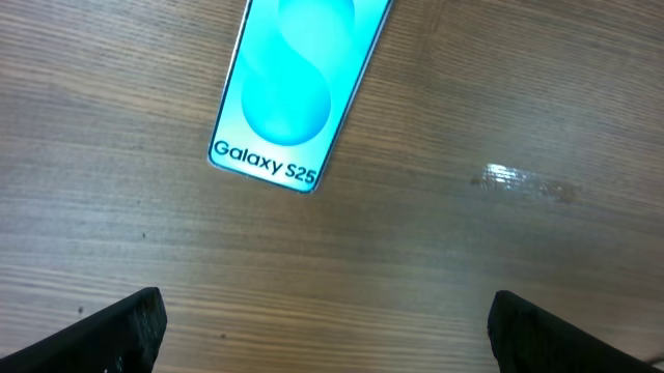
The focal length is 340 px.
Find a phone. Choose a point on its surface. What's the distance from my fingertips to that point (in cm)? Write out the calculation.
Where the fingertips would meet: pixel (329, 306), depth ≈ 9.5 cm
Phone: pixel (305, 42), depth ≈ 18.0 cm
Forward = object depth - fingertip depth = 18.0 - 9.5 = 8.5 cm
Right of the fingertips ≈ -1.3 cm
Down from the fingertips ≈ -11.1 cm
Total distance = √(forward² + right² + down²) = √(8.5² + (-1.3)² + (-11.1)²) = 14.0 cm
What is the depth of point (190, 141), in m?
0.203
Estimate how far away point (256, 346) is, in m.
0.278
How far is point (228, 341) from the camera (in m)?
0.273
